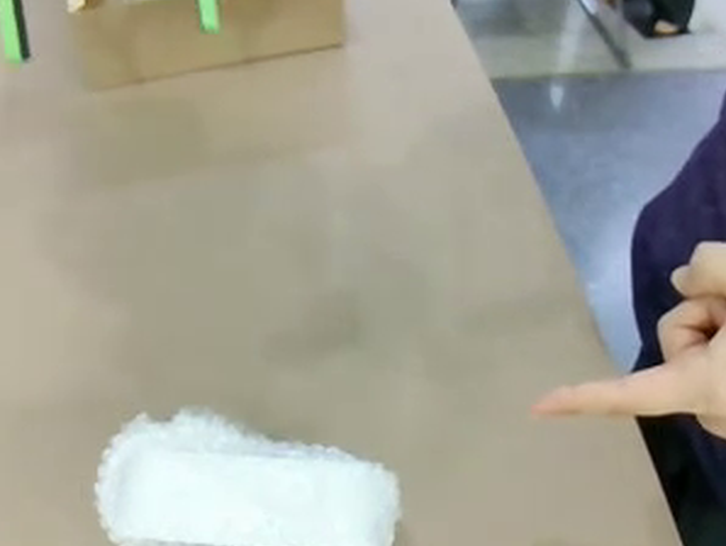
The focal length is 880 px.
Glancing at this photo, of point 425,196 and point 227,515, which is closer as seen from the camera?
point 227,515

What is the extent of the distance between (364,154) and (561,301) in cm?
20.4

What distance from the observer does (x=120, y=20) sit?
724mm

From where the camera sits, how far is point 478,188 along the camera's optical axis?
689 millimetres

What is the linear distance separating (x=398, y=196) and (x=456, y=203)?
0.148ft

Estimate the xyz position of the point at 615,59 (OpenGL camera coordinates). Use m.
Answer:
(0.708, 0.600, -2.379)

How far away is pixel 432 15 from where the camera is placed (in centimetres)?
85.5

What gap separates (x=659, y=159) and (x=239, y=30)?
1578mm

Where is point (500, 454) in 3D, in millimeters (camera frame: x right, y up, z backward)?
(86, -110, -534)

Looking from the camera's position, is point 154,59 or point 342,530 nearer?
point 342,530

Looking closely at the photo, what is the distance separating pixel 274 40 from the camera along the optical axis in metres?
0.788

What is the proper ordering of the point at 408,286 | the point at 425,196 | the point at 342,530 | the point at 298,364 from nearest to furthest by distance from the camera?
the point at 342,530, the point at 298,364, the point at 408,286, the point at 425,196

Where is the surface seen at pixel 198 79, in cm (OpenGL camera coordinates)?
(-14.7, 17.7, -78.4)

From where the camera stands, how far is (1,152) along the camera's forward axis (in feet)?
2.365

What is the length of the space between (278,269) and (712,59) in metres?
2.172

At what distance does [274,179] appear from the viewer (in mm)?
693

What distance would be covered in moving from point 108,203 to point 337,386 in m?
0.249

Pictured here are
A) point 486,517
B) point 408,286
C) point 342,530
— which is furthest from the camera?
point 408,286

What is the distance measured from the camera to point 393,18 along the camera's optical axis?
0.851 m

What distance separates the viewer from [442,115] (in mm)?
750

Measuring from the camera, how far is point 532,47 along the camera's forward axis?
7.870 feet

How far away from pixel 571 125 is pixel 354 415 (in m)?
1.768

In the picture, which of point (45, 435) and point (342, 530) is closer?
point (342, 530)
